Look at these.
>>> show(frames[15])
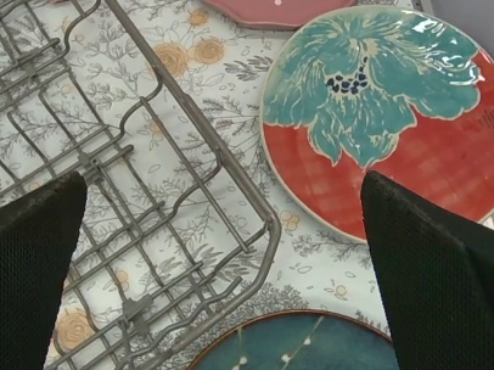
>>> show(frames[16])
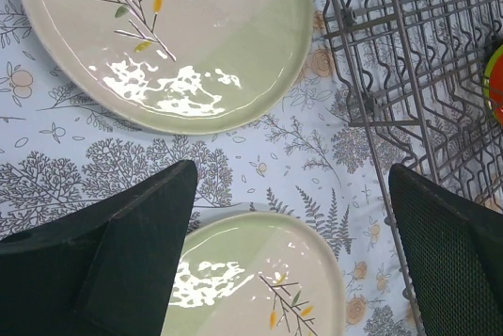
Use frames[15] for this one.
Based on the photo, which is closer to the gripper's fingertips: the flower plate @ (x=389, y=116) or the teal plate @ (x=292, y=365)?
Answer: the teal plate
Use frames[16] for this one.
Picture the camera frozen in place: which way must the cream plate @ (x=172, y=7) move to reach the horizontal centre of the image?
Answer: right
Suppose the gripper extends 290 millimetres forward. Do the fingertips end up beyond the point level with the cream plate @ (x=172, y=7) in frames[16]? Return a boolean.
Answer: true
